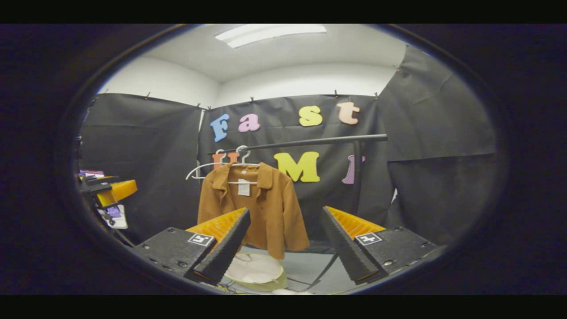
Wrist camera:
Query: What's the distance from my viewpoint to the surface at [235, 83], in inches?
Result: 54.6 inches
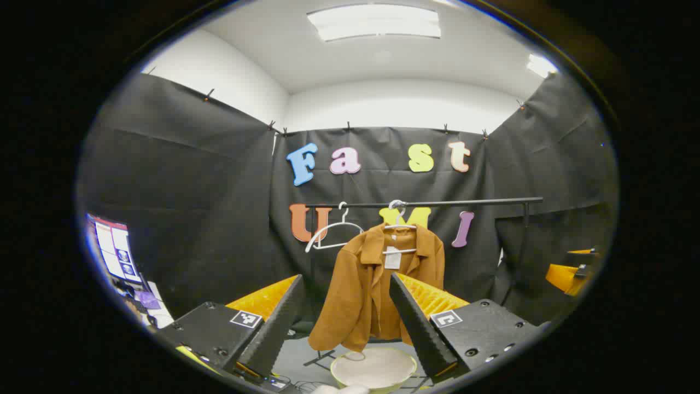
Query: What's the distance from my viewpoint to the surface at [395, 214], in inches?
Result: 41.8 inches
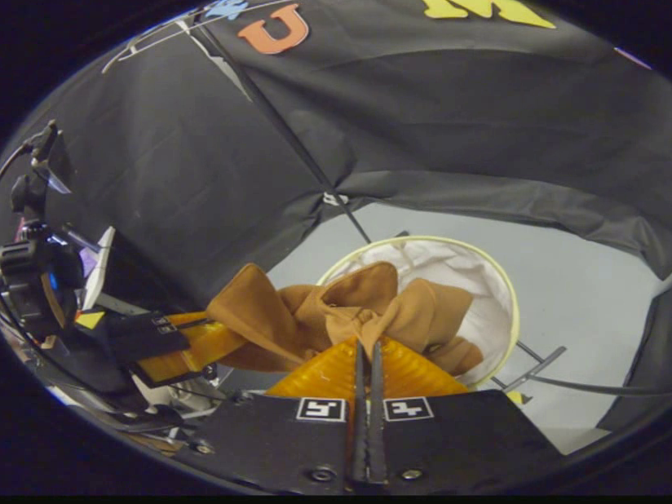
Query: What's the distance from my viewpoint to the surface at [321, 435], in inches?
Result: 2.1 inches
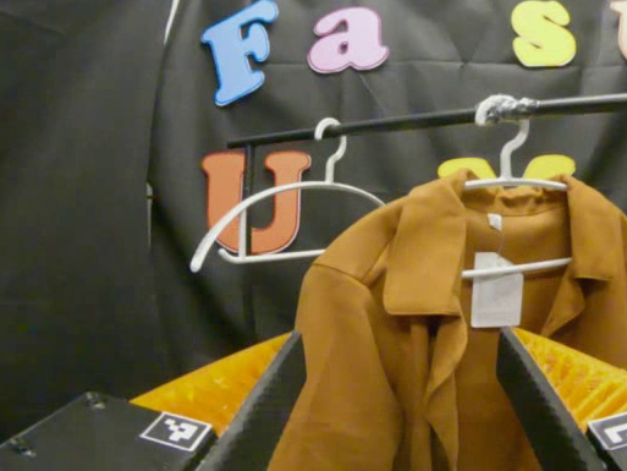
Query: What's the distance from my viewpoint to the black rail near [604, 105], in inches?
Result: 9.3 inches
